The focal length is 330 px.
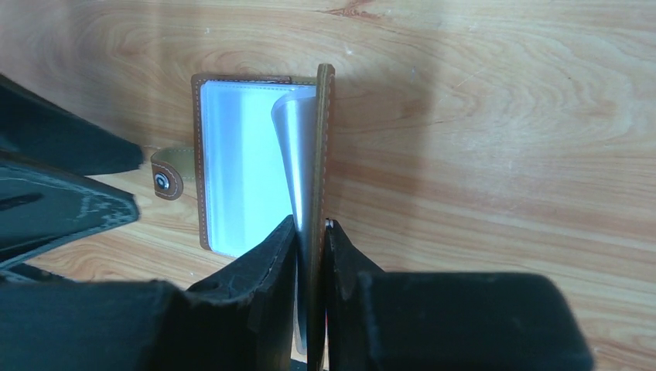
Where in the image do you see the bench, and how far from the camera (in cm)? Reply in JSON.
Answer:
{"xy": [503, 116], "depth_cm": 14.3}

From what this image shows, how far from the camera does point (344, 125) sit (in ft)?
0.539

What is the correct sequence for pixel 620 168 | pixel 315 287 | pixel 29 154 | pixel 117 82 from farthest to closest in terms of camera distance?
pixel 117 82
pixel 29 154
pixel 620 168
pixel 315 287

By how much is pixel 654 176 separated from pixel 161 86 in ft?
0.786

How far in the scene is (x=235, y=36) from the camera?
0.170 m

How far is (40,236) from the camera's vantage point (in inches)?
5.33

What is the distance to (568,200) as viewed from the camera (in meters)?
0.143

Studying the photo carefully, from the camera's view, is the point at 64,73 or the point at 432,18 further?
the point at 64,73

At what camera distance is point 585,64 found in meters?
0.130

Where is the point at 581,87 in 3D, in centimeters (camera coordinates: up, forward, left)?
(3.9, 13.2, -10.3)

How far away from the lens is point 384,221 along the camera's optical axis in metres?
0.170

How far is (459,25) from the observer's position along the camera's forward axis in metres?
0.140

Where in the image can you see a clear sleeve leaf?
[297, 147]

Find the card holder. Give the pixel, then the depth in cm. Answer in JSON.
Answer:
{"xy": [239, 185], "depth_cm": 17.7}

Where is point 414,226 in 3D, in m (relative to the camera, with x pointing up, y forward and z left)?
(-0.022, 0.166, -0.045)

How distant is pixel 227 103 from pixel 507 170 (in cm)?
13.8

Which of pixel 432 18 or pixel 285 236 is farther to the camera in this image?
pixel 432 18

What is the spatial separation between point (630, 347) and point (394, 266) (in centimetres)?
10.9

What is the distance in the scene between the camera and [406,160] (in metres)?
0.159

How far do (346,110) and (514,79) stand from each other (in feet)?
0.241
